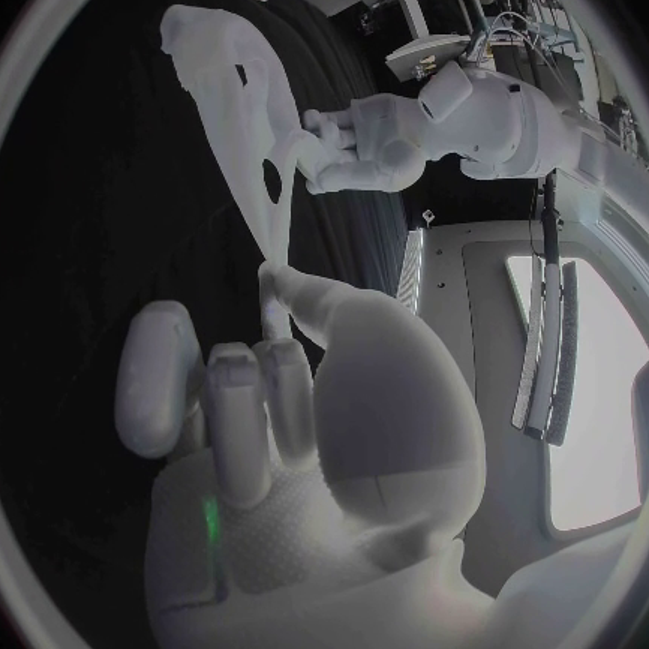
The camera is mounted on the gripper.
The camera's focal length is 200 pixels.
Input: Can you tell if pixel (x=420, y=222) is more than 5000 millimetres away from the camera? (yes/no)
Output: No.
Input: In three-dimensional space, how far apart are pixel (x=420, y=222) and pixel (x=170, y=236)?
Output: ~309.3 centimetres.
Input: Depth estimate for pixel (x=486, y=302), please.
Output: ~161.5 centimetres.
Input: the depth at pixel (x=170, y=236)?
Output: ~35.5 centimetres.
